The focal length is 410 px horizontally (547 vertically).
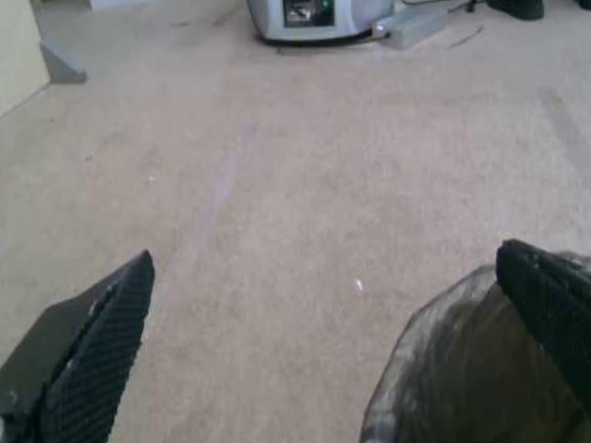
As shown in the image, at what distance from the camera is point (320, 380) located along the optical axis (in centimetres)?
46.7

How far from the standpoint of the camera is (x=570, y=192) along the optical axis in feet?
1.883

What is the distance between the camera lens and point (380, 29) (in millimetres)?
1194

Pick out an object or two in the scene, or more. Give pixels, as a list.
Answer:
- liner (435, 380)

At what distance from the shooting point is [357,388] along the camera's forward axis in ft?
1.512

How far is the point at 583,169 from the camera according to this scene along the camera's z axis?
0.614 meters

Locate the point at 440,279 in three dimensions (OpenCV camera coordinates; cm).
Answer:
(17.4, 5.2, 49.6)

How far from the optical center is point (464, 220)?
57.4cm

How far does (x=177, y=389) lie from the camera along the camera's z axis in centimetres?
47.2

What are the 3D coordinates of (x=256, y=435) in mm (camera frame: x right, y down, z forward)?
(-40, 167, 423)

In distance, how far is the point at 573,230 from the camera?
0.523 meters
